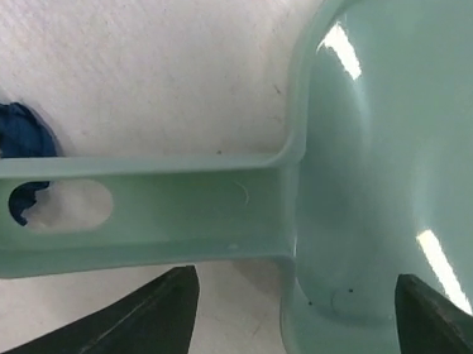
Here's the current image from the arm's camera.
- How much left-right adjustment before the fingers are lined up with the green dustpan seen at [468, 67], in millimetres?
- Estimate: 55mm right.
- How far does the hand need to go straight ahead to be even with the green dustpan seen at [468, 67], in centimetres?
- Roughly 5.7cm.
